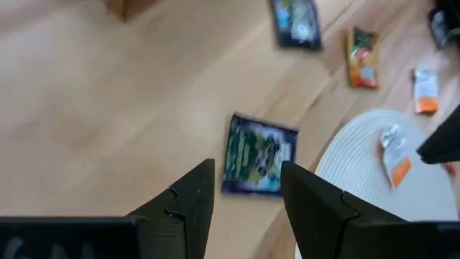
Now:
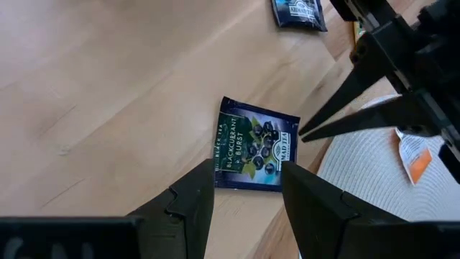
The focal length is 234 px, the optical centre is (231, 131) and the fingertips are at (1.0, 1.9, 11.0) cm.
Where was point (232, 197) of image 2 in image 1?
[239, 202]
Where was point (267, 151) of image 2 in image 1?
[270, 161]
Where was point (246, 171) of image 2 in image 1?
[252, 179]
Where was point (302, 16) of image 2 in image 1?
[302, 37]
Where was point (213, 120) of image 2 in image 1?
[224, 133]
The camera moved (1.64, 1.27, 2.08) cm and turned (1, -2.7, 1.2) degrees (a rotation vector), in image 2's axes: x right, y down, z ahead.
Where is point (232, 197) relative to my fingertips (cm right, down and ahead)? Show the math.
Same point in image 1: (239, 202)
Lens distortion: small
Without the rotation = (239, 202) rotated by (-1, 2.7, -1.2) degrees = (252, 206)
Disparity in x = 252 − 232 = 20 px
Pixels from centre = 252 − 231 = 21 px
Depth = (focal length × move right − pixels from centre × move ahead) / disparity = (234 × 1.64 − 21 × 2.08) / 20 = (383.76 − 43.68) / 20 = 340.08 / 20 = 17.0 cm
Right of the camera = (x − centre x) × depth / focal length = (232 − 231) × 17.0 / 234 = 0.1 cm
Down from the camera = (y − centre y) × depth / focal length = (197 − 131) × 17.0 / 234 = 4.8 cm
Offset = (right, down, depth) − fingertips = (0.1, 4.8, 17.0) − (1.0, 1.9, 11.0) = (-0.9, 2.9, 6.0) cm
Would the fingertips close on that exact spot? no
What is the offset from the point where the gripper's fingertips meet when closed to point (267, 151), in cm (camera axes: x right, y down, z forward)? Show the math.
Same point in image 1: (270, 161)
Lens distortion: small
Without the rotation = (270, 161) rotated by (-1, 2.7, -1.2) degrees = (282, 165)
Disparity in x = 282 − 267 = 15 px
Pixels from centre = 282 − 231 = 51 px
Depth = (focal length × move right − pixels from centre × move ahead) / disparity = (234 × 1.64 − 51 × 2.08) / 15 = (383.76 − 106.08) / 15 = 277.68 / 15 = 18.5 cm
Right of the camera = (x − centre x) × depth / focal length = (267 − 231) × 18.5 / 234 = 2.8 cm
Down from the camera = (y − centre y) × depth / focal length = (151 − 131) × 18.5 / 234 = 1.6 cm
Offset = (right, down, depth) − fingertips = (2.8, 1.6, 18.5) − (1.0, 1.9, 11.0) = (1.8, -0.3, 7.5) cm
Would the fingertips close on that exact spot? no
